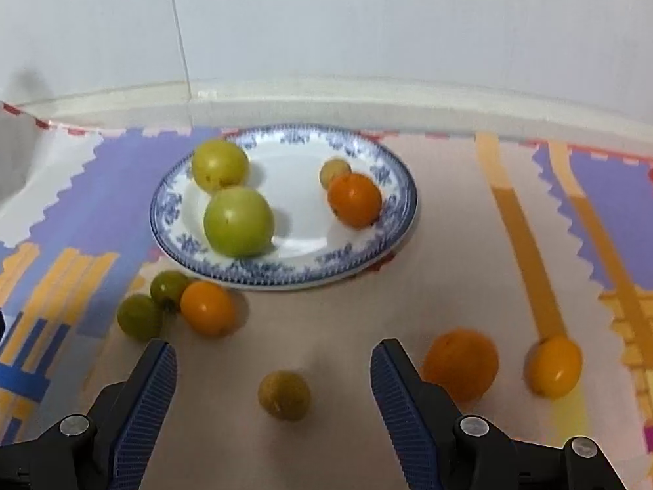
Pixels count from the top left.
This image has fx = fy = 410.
[request] Is the small oval orange fruit seen at (x=207, y=305)'s width under 1cm? (yes/no)
[reply] No.
[request] Is the small oval orange fruit seen at (x=207, y=305) nearer the camera than the blue-patterned plate, or is it the reverse?
[reply] The small oval orange fruit.
